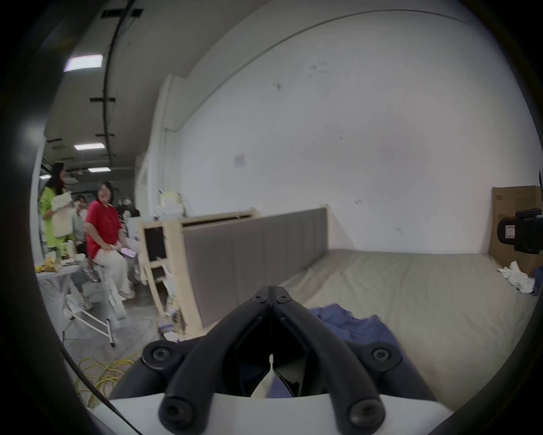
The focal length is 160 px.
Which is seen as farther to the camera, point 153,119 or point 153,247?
point 153,119

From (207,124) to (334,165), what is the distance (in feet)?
7.96

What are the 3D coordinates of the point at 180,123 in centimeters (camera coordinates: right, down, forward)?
(-230.6, -237.0, 315.6)

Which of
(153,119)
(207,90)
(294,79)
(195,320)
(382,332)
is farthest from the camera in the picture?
(153,119)

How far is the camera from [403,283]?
1.832 ft

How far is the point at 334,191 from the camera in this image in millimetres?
1271

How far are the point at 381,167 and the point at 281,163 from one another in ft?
3.10

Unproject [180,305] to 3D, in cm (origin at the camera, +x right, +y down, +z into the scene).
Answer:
(-29.5, 28.2, 41.2)

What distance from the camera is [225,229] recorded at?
529 mm

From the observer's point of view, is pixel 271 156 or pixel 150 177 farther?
pixel 150 177

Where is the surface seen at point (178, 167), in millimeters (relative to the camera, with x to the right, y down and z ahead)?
(-2327, -1254, 3442)

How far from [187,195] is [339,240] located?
3.16 metres

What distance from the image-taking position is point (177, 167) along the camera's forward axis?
3.51m

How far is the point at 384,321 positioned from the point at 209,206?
2.64m

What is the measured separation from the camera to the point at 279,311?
0.258 feet

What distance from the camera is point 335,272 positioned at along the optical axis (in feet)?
2.76

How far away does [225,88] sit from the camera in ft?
6.76

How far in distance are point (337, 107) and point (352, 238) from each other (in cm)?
114.8

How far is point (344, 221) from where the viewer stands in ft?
4.07

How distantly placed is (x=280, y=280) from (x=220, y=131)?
2.34 meters

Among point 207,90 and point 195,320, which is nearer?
point 195,320

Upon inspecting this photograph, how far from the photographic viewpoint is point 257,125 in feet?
5.60

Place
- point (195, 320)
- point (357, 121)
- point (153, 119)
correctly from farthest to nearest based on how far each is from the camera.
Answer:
point (153, 119) > point (357, 121) > point (195, 320)
